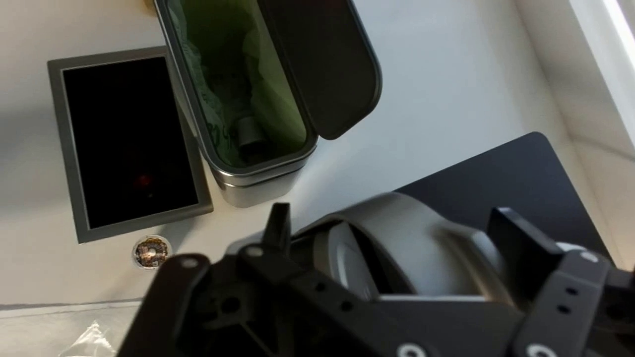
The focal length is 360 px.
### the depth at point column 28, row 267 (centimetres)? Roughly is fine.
around 50 centimetres

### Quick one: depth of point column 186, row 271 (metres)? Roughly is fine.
around 0.10 metres

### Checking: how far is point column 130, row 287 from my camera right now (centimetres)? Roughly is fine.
around 52 centimetres

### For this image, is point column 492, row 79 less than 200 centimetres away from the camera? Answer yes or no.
yes

